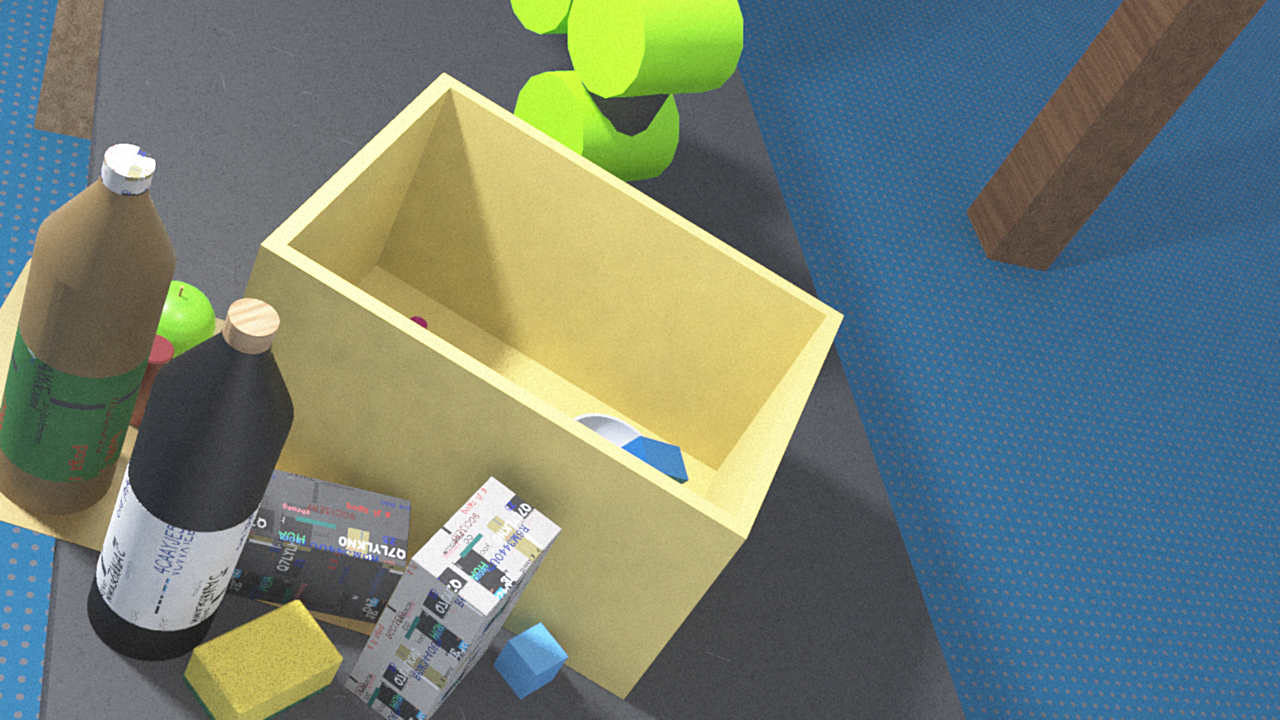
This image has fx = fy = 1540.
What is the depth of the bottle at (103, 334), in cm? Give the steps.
True size: about 8.5 cm
Opposite edges: (21, 311), (151, 348)
Size in the image = sqrt((151 - 21)^2 + (348 - 311)^2) = 135 px
Distance from the camera = focal length * true size / size in the image = 1540 * 8.5 / 135 = 97.0 cm
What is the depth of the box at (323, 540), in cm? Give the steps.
True size: about 9.7 cm
Opposite edges: (308, 609), (337, 484)
Size in the image = sqrt((337 - 308)^2 + (609 - 484)^2) = 128 px
Distance from the camera = focal length * true size / size in the image = 1540 * 9.7 / 128 = 116.7 cm
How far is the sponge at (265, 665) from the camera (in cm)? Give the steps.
True size: about 9.6 cm
Opposite edges: (198, 701), (324, 634)
Size in the image = sqrt((324 - 198)^2 + (701 - 634)^2) = 143 px
Distance from the camera = focal length * true size / size in the image = 1540 * 9.6 / 143 = 103.4 cm
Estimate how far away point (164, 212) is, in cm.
138.1
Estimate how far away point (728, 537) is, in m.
1.088
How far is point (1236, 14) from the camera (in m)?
3.290
